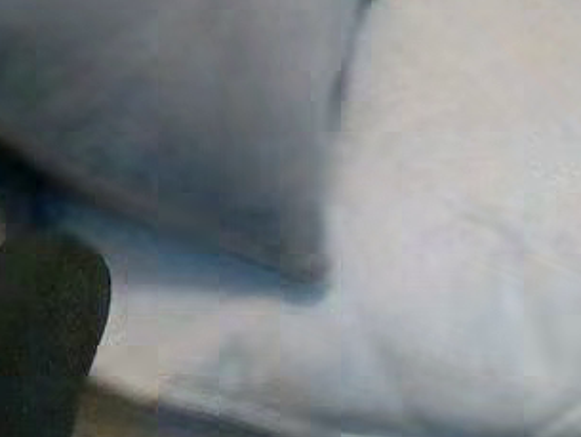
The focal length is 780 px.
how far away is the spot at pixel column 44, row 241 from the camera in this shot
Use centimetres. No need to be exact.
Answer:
9 cm.
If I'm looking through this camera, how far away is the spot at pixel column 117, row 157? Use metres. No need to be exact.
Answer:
0.37 m.
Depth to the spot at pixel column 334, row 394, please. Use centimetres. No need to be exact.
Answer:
41 cm.
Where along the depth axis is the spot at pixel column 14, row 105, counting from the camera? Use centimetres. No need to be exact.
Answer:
36 cm.
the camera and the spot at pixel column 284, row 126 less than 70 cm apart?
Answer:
Yes.
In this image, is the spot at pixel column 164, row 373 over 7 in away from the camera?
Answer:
Yes.
